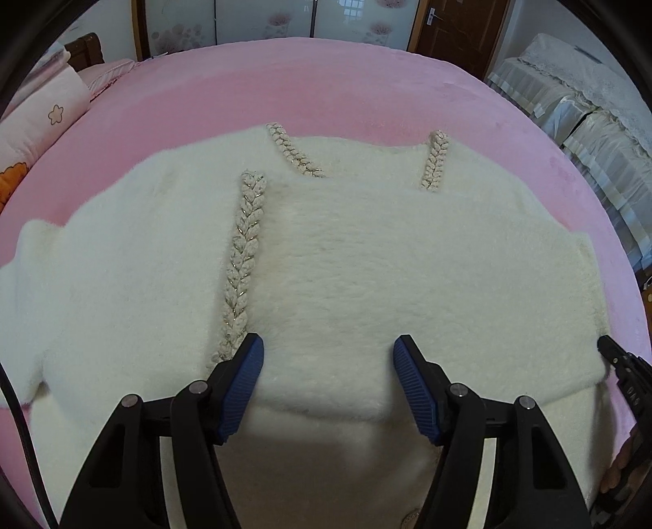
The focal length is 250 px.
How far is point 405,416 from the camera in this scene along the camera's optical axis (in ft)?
0.34

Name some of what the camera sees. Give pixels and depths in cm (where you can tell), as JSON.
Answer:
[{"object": "pink bed", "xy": [326, 81], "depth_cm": 34.8}, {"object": "fluffy cream sweater", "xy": [346, 265], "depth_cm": 13.7}, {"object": "wardrobe", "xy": [265, 20]}]

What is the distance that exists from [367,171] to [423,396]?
17.9 cm

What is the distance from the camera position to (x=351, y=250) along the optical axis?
14.2 cm

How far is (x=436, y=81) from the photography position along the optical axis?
1.589 ft

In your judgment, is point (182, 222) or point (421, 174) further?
point (421, 174)

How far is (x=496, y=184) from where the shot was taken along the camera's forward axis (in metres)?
0.21

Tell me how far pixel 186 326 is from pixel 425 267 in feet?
0.46

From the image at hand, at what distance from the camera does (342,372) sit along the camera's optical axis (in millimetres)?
111

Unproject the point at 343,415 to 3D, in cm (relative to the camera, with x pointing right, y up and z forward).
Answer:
(0.9, -6.4, 10.3)

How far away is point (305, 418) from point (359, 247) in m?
0.10

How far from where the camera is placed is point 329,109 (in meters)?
0.28

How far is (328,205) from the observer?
155 millimetres

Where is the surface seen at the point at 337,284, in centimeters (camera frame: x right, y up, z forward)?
(0.7, -0.4, 13.1)

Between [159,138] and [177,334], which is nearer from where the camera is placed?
[177,334]

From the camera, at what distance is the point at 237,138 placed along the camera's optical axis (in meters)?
0.21

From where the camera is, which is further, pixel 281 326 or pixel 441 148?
pixel 441 148
